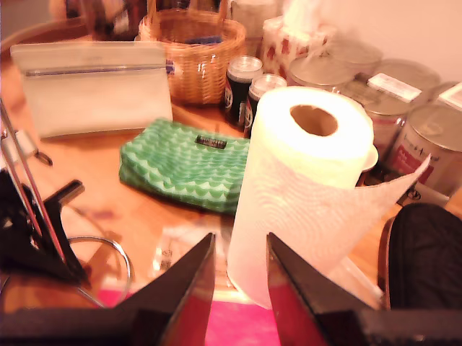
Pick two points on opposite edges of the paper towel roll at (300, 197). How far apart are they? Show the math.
Physical size: about 12.1 cm
Edges: (248, 155), (356, 243)
Size in pixels = sqrt((356 - 248)^2 + (243 - 155)^2) = 139 px
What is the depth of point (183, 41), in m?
0.719
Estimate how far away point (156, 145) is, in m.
0.510
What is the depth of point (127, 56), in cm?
51.4
